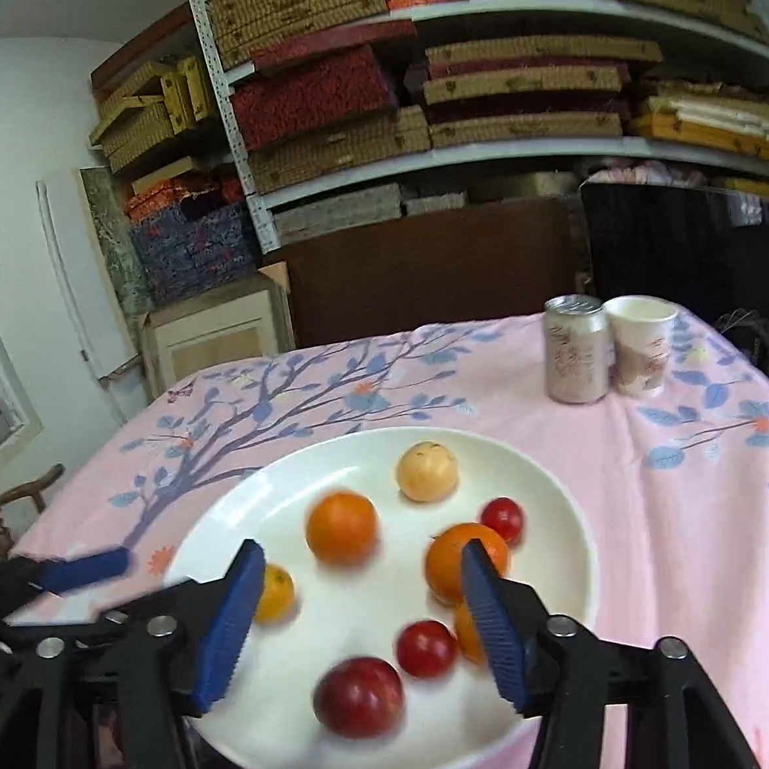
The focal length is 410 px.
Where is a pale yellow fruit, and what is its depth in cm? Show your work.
Location: (425, 471)
Edges: (395, 472), (458, 472)
Size in the image = 458 − 395 = 63 px
Actual size ≈ 4.4 cm
Depth = focal length × actual size ÷ size in the image = 410 × 4.4 ÷ 63 = 28.6 cm
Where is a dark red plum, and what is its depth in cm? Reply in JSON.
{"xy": [358, 696], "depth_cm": 14.2}
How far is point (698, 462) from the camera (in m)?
0.229
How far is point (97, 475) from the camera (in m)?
0.455
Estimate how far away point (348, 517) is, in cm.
22.5
